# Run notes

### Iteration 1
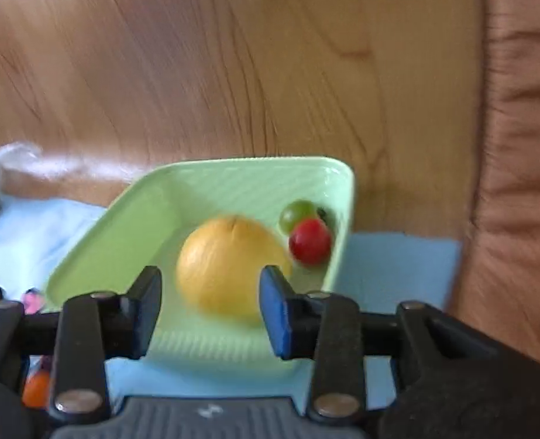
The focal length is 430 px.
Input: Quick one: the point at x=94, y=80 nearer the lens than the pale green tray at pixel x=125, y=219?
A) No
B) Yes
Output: A
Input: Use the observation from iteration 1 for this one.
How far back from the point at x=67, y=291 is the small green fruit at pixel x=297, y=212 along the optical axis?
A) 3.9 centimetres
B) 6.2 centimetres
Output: A

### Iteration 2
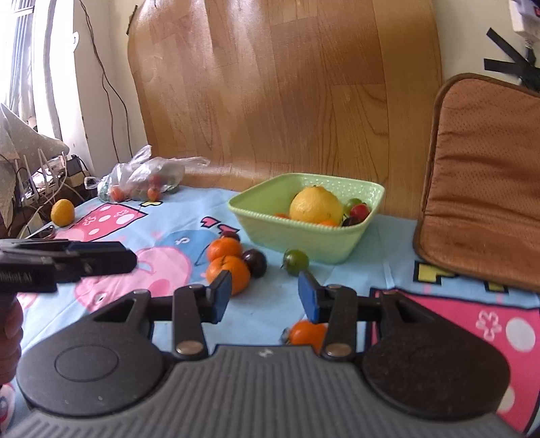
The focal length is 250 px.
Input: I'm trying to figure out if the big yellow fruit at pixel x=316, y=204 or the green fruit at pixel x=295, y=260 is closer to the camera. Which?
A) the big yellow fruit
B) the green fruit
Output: B

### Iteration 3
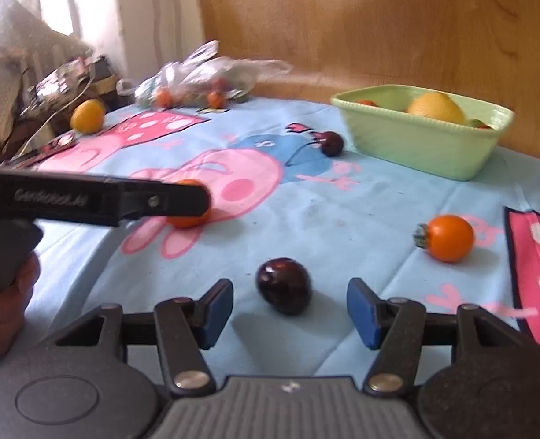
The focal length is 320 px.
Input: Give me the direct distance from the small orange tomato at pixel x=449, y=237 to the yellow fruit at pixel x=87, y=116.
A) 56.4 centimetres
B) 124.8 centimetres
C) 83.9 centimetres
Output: A

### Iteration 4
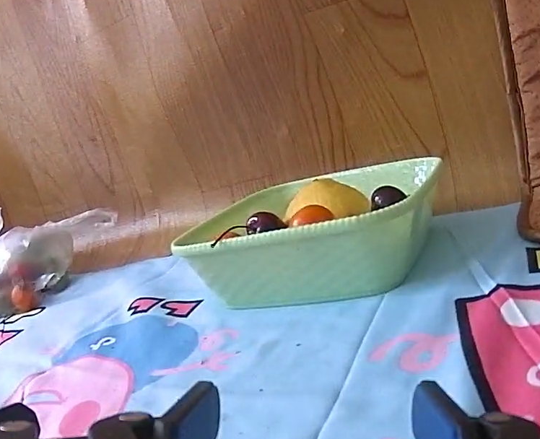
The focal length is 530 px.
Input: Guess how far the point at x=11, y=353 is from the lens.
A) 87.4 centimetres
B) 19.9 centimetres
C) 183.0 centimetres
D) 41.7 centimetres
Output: D
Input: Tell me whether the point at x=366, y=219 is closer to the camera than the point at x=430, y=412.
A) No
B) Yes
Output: A
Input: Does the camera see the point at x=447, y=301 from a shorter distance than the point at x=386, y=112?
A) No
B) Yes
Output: B
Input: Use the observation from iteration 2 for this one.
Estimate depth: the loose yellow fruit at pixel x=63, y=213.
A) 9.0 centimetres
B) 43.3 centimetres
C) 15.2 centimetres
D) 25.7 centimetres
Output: B
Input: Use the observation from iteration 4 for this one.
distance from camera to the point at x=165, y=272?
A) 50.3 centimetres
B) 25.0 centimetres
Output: A
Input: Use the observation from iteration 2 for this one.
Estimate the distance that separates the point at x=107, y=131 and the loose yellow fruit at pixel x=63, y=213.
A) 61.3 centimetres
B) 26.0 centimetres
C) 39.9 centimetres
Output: C
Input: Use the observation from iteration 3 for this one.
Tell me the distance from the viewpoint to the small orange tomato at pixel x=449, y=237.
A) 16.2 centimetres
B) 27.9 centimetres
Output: A
